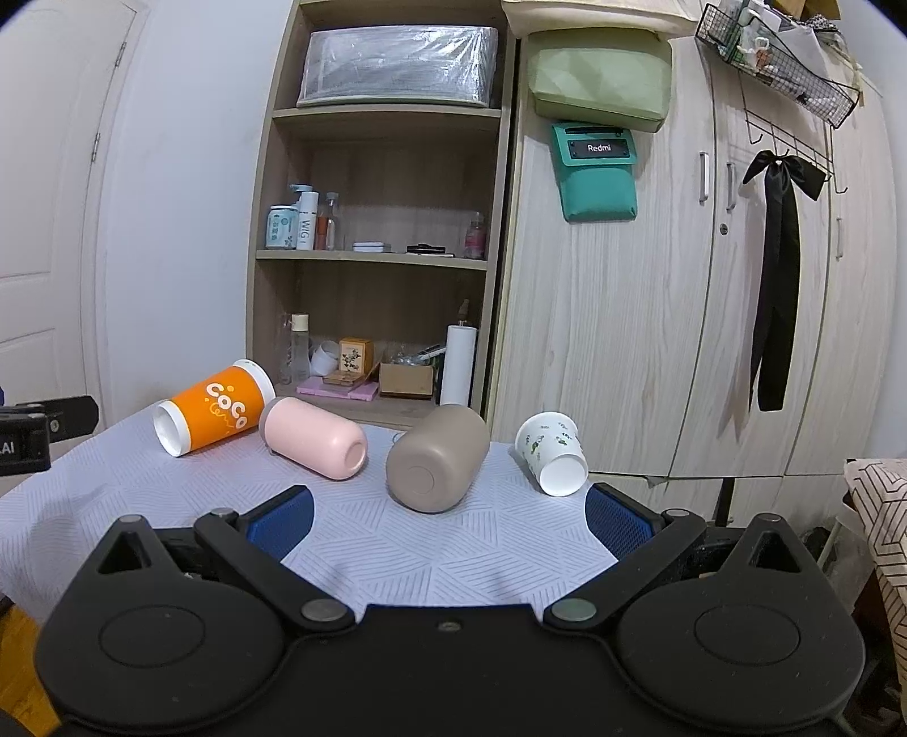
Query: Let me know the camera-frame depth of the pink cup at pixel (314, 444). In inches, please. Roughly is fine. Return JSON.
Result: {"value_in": 15}
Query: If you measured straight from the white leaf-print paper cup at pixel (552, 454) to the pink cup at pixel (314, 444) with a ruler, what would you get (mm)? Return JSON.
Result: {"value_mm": 234}
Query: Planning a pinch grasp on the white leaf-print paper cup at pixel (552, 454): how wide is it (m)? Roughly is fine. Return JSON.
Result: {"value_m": 0.06}
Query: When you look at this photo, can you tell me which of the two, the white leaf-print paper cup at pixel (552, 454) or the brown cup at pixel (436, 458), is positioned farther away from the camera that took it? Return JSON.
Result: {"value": "white leaf-print paper cup"}
